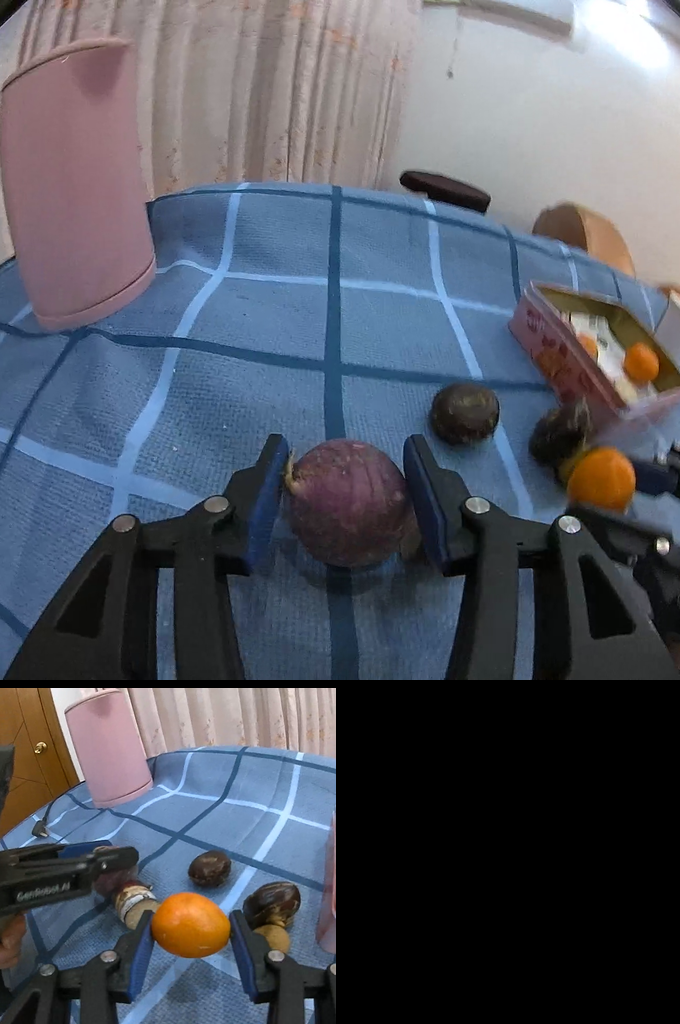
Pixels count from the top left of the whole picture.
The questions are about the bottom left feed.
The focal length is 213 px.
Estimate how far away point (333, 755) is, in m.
1.416
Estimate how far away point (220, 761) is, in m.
0.347
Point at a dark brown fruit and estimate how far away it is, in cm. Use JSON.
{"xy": [272, 904], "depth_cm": 12.9}
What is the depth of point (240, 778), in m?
0.320
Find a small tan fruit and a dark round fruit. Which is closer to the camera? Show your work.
Small tan fruit: at (275, 935), depth ≈ 12.2 cm
Dark round fruit: at (210, 868), depth ≈ 18.0 cm
Compare the depths: 12.2 < 18.0
Answer: small tan fruit
